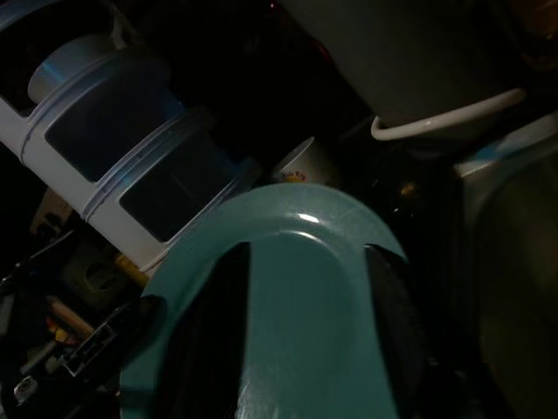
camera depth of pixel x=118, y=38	0.470m
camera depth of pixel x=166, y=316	0.279m
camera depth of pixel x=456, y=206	0.321m
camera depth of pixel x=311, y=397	0.197m
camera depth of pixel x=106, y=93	0.426m
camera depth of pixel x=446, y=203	0.318m
